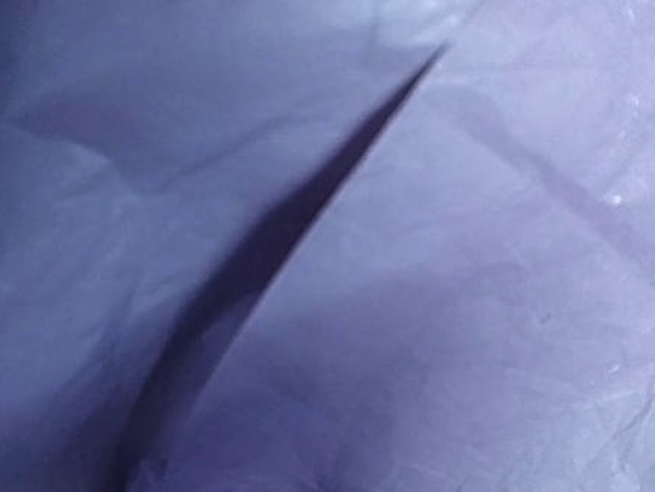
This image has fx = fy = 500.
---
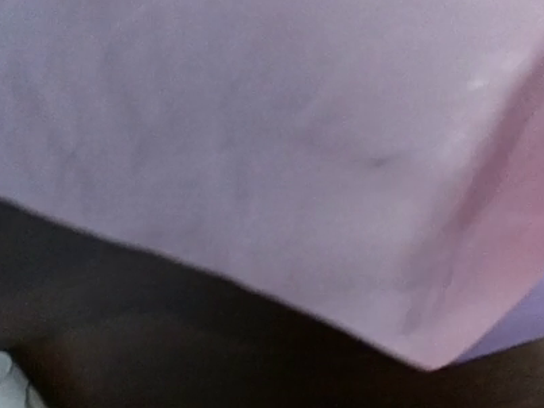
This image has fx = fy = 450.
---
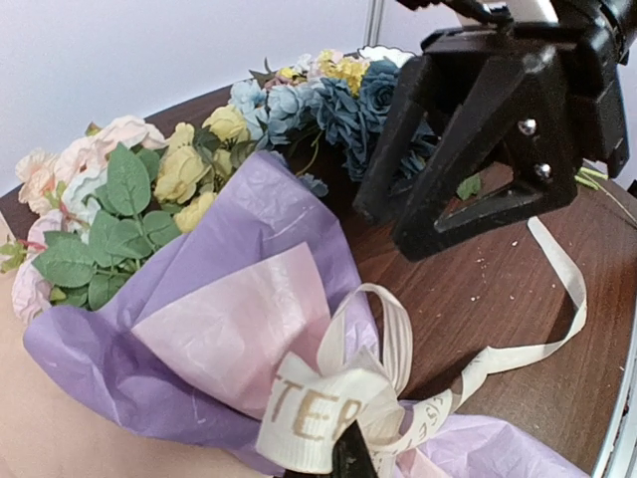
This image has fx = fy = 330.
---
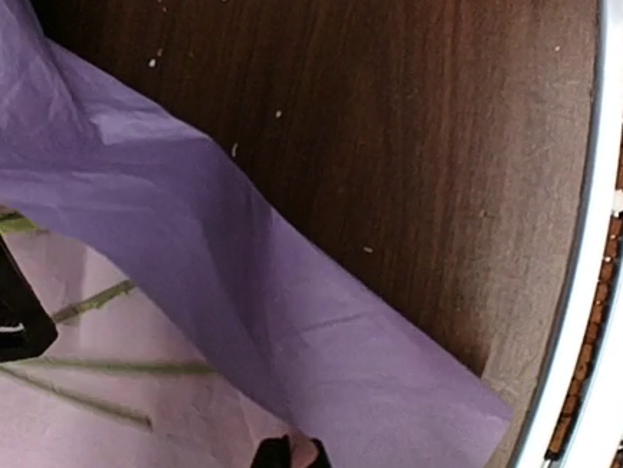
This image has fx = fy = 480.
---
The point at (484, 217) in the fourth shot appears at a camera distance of 7in.
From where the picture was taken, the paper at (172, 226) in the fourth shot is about 7in away.
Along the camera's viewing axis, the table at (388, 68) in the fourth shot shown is 7in out.
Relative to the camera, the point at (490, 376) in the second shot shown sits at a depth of 3in.
